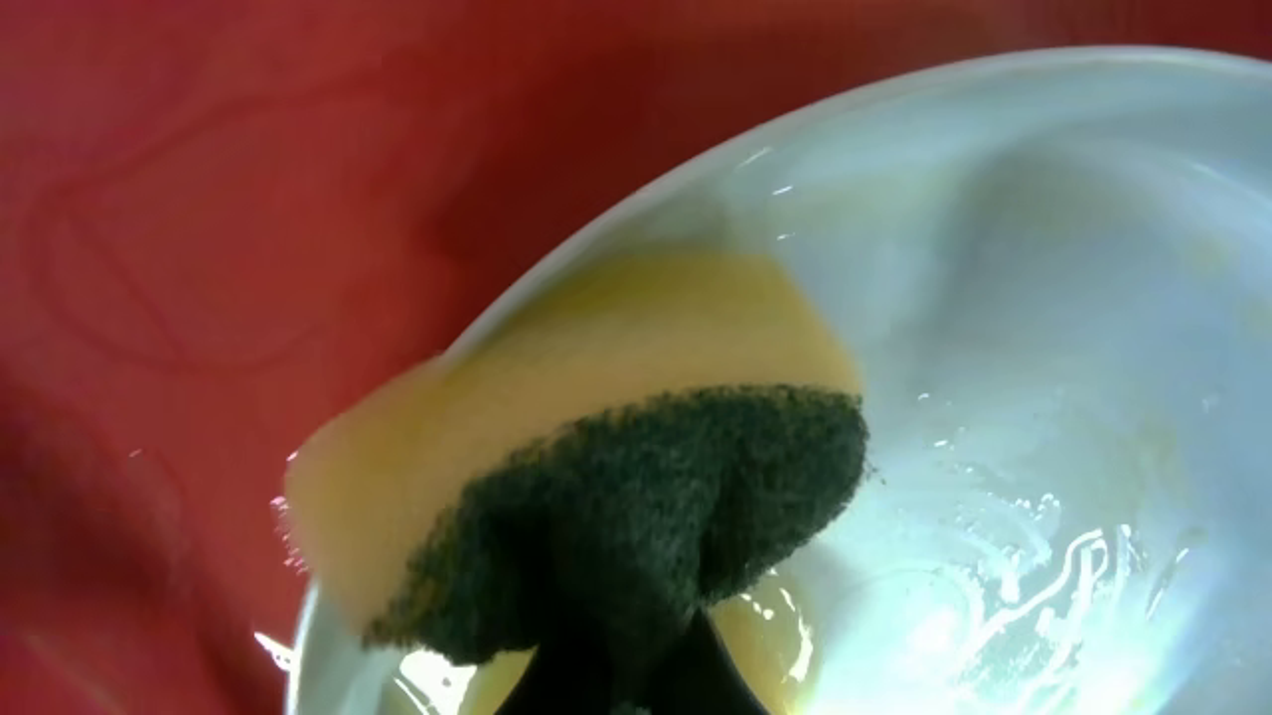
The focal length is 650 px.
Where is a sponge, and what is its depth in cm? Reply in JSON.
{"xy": [577, 477], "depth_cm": 7.7}
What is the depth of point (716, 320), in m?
0.084
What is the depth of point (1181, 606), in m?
0.119
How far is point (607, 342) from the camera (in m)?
0.082
